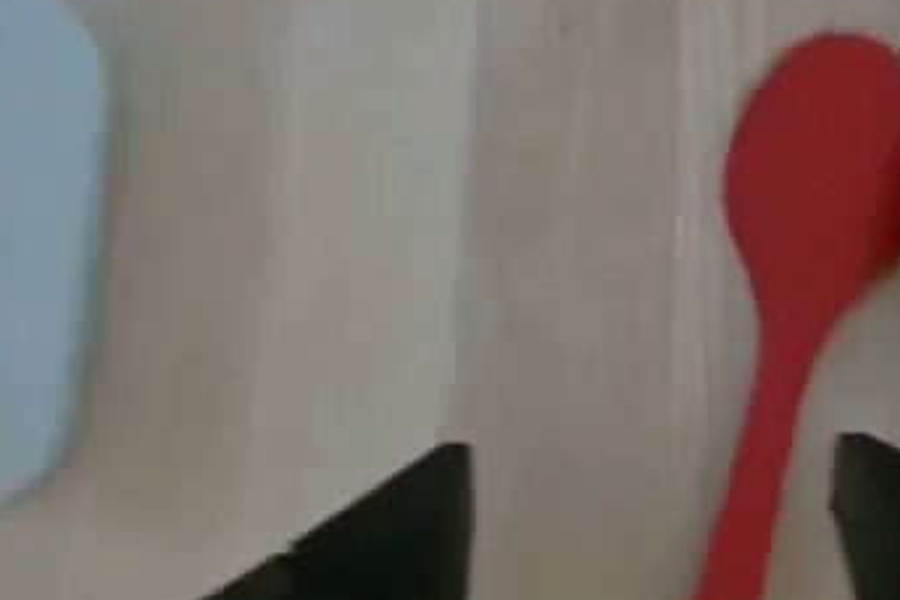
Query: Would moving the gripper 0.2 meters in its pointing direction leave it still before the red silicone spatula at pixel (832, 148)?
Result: no
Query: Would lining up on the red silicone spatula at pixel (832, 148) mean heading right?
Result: yes
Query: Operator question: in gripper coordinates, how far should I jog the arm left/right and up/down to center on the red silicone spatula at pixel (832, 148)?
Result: right: 0.046 meters, up: 0.028 meters
